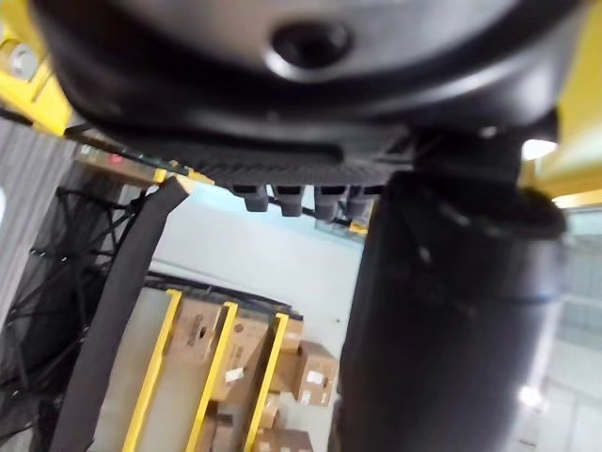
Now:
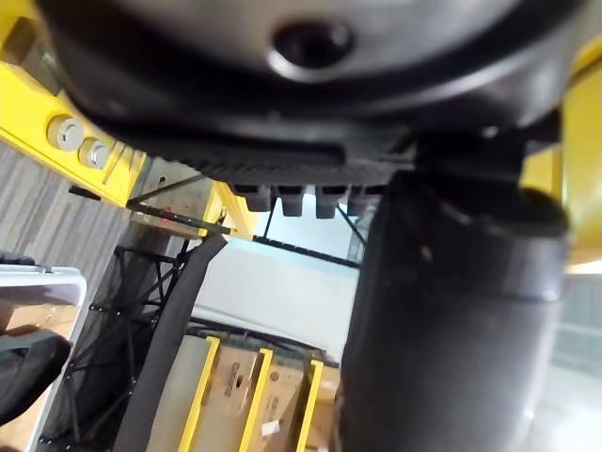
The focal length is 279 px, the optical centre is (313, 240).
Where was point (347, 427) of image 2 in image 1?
on the gripper
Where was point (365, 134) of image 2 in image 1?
on the gripper
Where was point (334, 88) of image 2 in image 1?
on the gripper
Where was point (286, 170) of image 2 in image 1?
on the gripper
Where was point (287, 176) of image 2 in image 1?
on the gripper
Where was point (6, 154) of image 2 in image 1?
out of view
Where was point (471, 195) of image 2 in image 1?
on the gripper
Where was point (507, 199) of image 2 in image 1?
on the gripper
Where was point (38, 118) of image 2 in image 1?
out of view
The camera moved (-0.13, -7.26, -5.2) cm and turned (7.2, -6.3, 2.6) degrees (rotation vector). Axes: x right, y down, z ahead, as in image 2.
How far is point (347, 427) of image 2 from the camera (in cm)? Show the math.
Same point in image 1: it moves with the camera, so can't triangulate
Depth ≈ 6.5 cm
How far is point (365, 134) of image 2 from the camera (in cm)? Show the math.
Same point in image 1: it moves with the camera, so can't triangulate
Depth ≈ 5.0 cm
